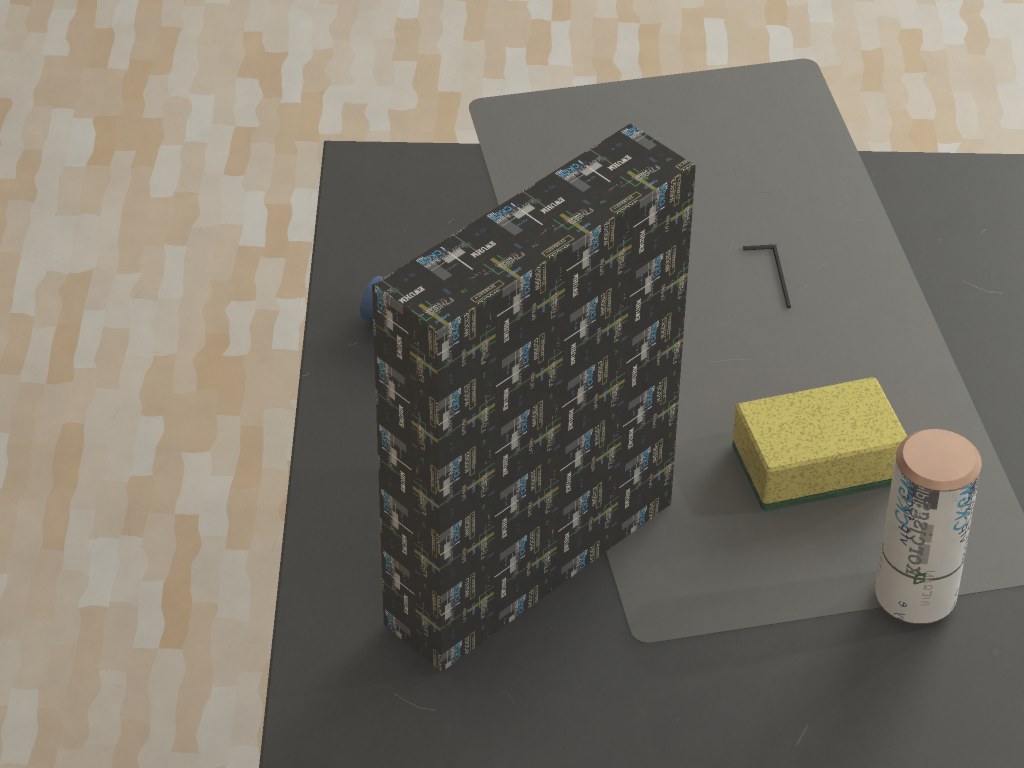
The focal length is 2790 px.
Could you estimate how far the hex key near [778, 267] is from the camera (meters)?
about 2.05 metres
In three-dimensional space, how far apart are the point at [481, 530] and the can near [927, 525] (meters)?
about 0.28 metres
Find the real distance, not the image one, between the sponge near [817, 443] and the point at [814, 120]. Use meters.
about 0.39 metres
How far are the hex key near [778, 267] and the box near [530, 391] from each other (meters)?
about 0.43 metres
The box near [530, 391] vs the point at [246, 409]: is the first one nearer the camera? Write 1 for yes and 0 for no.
1
